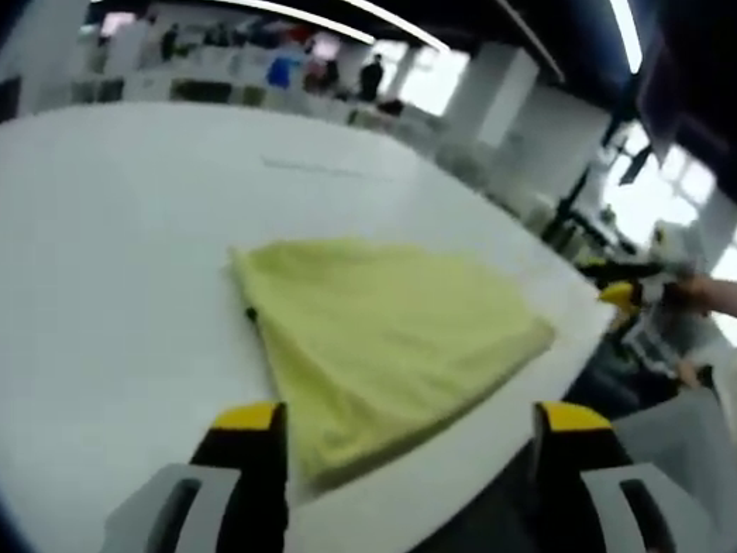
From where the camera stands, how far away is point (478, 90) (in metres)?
3.764

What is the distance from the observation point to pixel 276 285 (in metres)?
0.250

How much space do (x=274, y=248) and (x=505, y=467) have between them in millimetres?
275

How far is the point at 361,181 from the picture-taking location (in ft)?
2.003

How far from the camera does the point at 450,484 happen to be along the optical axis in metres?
0.165

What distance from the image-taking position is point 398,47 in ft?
19.699

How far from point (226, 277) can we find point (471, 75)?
5.084 metres

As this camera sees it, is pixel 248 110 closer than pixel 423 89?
Yes

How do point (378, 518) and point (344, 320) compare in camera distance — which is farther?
point (344, 320)

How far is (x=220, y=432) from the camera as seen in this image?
8.1 centimetres

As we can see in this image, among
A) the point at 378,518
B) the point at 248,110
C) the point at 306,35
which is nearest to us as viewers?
the point at 378,518

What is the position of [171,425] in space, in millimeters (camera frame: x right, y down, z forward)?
(-125, 89, 138)

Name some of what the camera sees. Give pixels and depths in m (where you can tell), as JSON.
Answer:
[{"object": "pale yellow garment", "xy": [382, 344], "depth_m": 0.239}, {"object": "white table", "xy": [86, 275]}]

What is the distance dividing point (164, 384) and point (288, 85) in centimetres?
237.2

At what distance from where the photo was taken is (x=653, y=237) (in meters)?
0.273

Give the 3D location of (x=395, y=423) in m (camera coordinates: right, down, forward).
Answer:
(0.015, 0.091, 0.170)

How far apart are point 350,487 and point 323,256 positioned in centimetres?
21.5

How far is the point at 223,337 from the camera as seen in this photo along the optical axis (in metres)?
0.207
